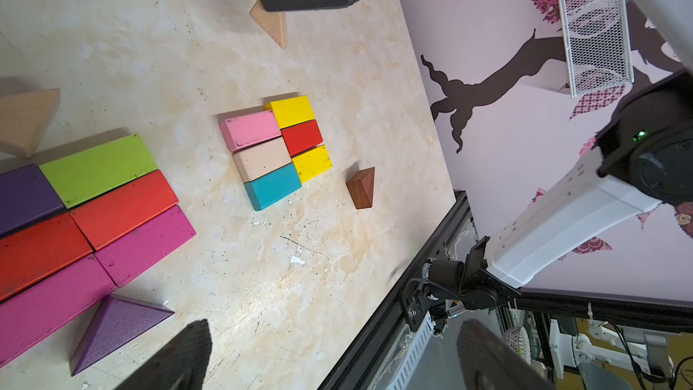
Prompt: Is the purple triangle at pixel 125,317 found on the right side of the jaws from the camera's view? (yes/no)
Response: no

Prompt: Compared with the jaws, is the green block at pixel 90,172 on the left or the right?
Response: left

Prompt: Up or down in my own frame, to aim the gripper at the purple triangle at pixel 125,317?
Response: down

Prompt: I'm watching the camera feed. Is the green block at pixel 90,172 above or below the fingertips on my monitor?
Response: above

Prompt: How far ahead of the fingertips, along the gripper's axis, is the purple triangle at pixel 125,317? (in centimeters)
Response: 5.8 centimeters

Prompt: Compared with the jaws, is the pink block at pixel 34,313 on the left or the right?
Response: left

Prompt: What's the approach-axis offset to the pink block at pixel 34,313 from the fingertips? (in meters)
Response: 0.047 meters

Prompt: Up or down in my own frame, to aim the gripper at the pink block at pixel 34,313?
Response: down

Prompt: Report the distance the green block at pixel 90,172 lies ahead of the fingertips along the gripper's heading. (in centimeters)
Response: 10.7 centimeters

